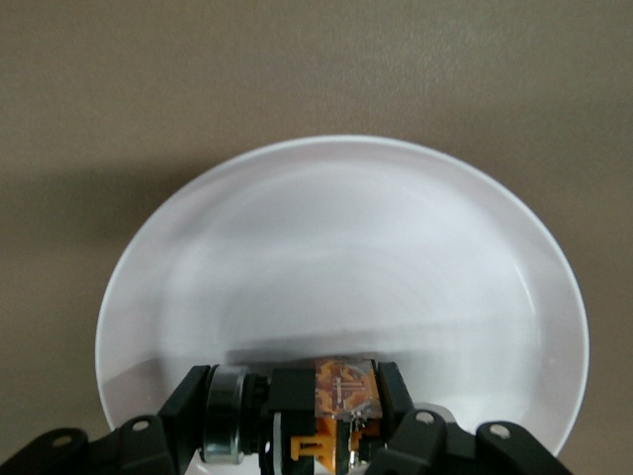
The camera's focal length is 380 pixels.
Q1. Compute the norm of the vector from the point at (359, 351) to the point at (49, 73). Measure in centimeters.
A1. 15.4cm

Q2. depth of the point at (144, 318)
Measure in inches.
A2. 5.8in

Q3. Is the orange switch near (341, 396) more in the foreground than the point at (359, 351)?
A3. Yes

